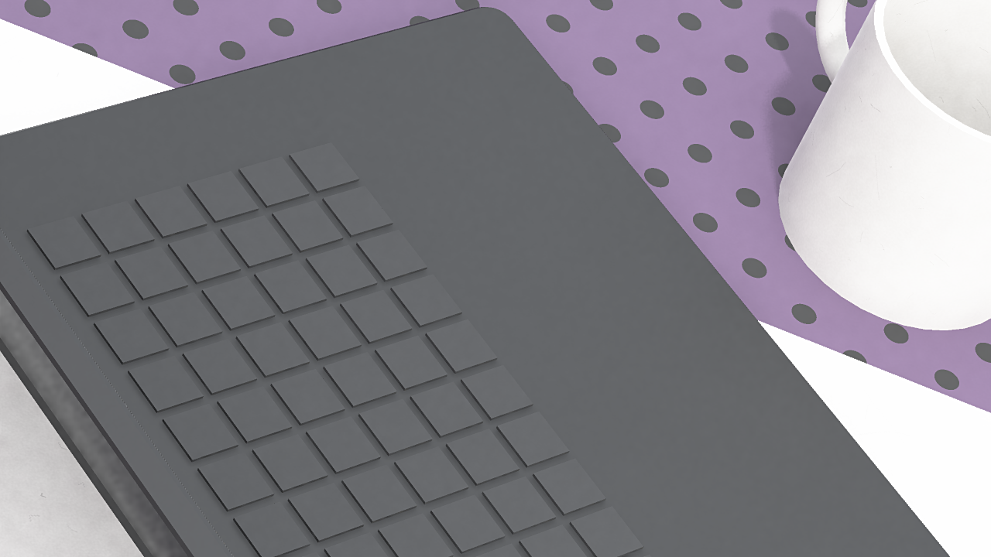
Query: the depth at pixel (x=921, y=555)?
(1) 0.27 metres
(2) 0.57 metres
(3) 1.18 metres
(4) 2.48 metres
Result: 3
Query: how far pixel (x=657, y=175) from pixel (x=654, y=214)
(1) 0.03 metres
(2) 0.02 metres
(3) 0.09 metres
(4) 0.06 metres
Result: 1
Query: Checking: how far is pixel (x=465, y=466) from my camera right now?
(1) 0.45 metres
(2) 0.72 metres
(3) 1.84 metres
(4) 1.15 metres
Result: 4
